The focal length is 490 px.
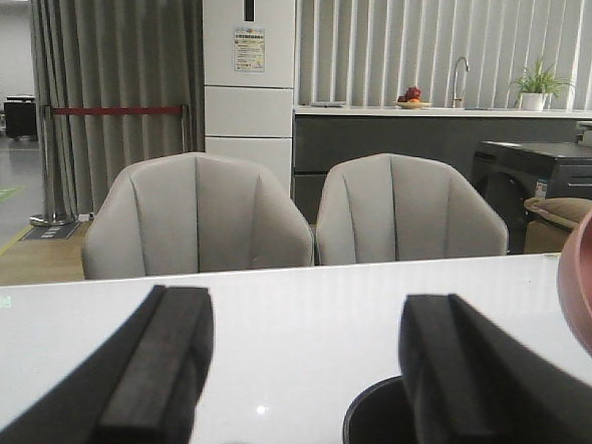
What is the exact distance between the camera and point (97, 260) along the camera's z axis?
0.99 meters

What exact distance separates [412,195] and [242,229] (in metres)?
0.45

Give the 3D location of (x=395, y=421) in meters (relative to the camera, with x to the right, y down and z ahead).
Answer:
(0.087, 0.173, 0.435)

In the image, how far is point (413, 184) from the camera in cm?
126.5

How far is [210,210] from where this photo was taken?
1.16 metres

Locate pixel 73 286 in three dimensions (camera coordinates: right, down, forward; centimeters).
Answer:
(-35.9, 10.3, 81.4)

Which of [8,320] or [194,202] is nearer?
[8,320]

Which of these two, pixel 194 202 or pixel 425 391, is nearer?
pixel 425 391

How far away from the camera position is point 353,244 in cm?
120.9

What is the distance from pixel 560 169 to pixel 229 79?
199.9cm

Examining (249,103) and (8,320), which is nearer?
(8,320)

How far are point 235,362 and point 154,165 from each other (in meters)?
0.65

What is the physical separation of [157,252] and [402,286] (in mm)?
562

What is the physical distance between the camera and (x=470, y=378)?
89 mm

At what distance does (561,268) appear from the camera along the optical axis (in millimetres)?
323

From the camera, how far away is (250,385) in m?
0.56

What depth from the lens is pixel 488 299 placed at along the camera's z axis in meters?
0.80

